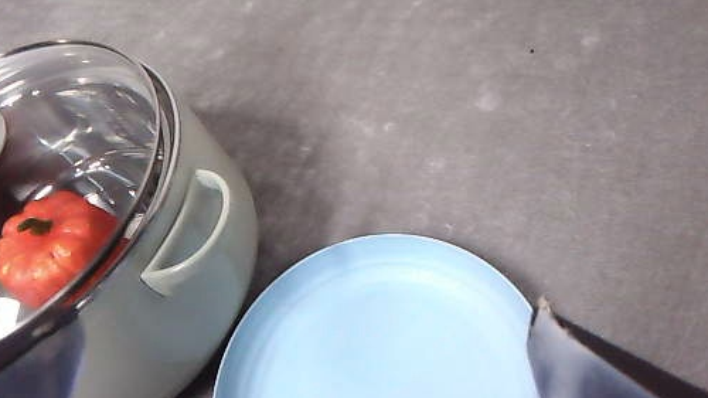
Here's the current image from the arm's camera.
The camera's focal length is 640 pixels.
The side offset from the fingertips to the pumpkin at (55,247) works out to 0.155 metres to the left.
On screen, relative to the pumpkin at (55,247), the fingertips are lower.
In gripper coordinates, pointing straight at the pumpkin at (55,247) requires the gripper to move down.
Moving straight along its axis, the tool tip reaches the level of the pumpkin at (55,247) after 0.242 metres.
